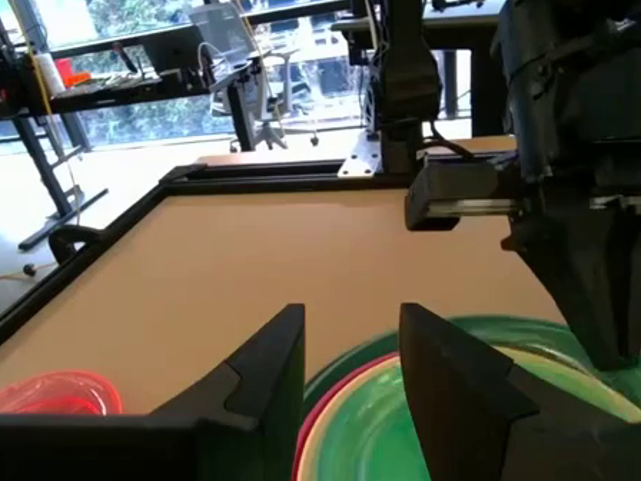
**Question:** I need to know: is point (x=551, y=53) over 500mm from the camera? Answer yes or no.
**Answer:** no

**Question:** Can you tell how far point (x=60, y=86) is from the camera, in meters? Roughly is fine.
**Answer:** 2.19m

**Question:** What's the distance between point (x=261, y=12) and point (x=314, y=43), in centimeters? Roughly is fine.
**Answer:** 41cm

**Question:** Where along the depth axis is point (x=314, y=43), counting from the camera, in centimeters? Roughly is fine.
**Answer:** 303cm

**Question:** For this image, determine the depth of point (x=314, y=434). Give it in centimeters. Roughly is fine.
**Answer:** 26cm

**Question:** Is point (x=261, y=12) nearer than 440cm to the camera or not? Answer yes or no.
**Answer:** yes

